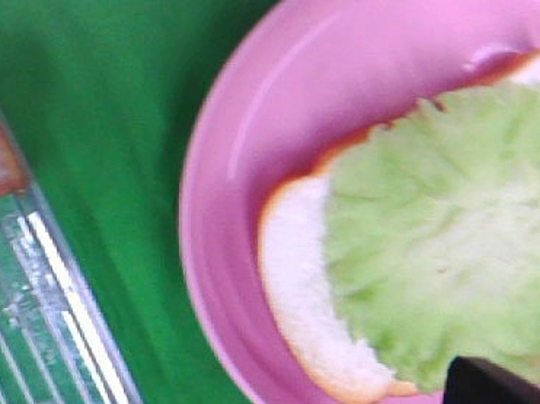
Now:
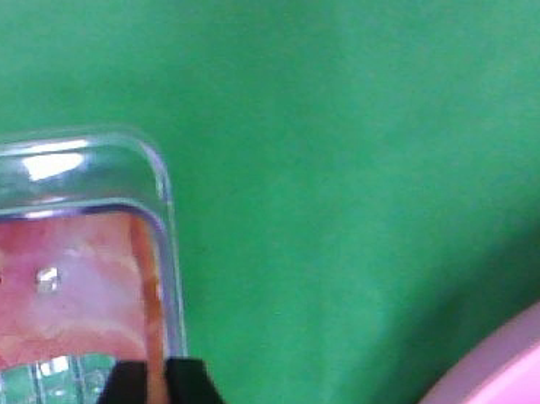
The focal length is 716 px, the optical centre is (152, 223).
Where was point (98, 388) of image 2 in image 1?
[12, 222]
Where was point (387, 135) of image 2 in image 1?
[124, 3]
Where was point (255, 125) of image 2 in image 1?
[44, 23]
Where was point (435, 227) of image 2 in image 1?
[176, 49]
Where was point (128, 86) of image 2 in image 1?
out of view
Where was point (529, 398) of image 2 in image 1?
[270, 134]
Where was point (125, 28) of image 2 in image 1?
out of view
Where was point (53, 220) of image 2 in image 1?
out of view
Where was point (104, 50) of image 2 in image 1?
out of view
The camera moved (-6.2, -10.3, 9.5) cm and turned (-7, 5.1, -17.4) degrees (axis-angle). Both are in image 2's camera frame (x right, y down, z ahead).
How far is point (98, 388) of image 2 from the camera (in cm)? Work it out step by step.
In image 1: (12, 222)
Lens distortion: small
Corrected for the turn = (12, 222) rotated by (7, -5.1, 17.4) degrees = (-36, 81)
Parallax in y = 81 − 388 = -307 px
Pixels from centre = 81 − 223 = -142 px
Depth = (focal length × move down − pixels from centre × move ahead) ÷ parallax = (716 × (-10.3) − (-142) × 9.5) ÷ (-307) = (-7374.8 − (-1349)) ÷ (-307) = -6025.8 ÷ (-307) = 19.6 cm
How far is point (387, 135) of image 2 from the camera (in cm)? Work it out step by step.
In image 1: (124, 3)
Lens distortion: small
Corrected for the turn = (124, 3) rotated by (7, -5.1, 17.4) degrees = (142, -105)
Parallax in x = 142 − 387 = -245 px
Pixels from centre = 142 − 152 = -10 px
Depth = (focal length × move right − pixels from centre × move ahead) ÷ parallax = (716 × (-6.2) − (-10) × 9.5) ÷ (-245) = (-4439.2 − (-95)) ÷ (-245) = -4344.2 ÷ (-245) = 17.7 cm
